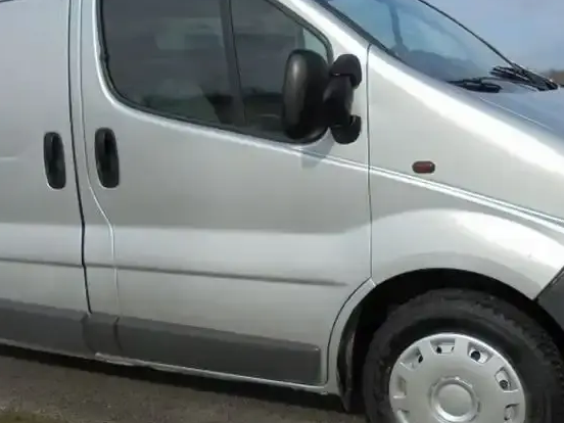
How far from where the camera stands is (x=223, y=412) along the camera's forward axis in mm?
4343

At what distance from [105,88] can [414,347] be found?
180 cm

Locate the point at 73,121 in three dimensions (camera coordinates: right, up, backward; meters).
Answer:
(-0.99, 0.43, -4.09)

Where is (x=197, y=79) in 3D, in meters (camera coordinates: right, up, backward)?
(-0.37, 0.58, -3.78)

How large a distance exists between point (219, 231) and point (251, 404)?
1103mm

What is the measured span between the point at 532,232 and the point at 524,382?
565mm

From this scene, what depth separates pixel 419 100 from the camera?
3305 mm

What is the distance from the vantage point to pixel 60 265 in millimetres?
4272

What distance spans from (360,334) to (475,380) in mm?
559

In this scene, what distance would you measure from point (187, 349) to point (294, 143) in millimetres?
1092

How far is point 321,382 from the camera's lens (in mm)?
3686

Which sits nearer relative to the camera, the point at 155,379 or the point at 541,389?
the point at 541,389

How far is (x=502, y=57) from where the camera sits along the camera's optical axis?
4444 millimetres

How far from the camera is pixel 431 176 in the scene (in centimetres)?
330

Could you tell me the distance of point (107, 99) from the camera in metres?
3.98

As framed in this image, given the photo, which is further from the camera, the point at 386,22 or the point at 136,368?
the point at 136,368

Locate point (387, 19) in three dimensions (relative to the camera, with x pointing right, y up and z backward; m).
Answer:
(0.47, 0.85, -3.88)

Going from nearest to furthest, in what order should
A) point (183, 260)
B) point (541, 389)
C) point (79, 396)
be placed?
1. point (541, 389)
2. point (183, 260)
3. point (79, 396)

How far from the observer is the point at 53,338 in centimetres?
438

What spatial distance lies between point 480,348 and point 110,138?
73.4 inches

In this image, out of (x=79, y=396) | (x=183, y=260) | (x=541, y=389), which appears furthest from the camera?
(x=79, y=396)

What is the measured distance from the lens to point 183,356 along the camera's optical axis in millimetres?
3960

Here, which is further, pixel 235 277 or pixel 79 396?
pixel 79 396
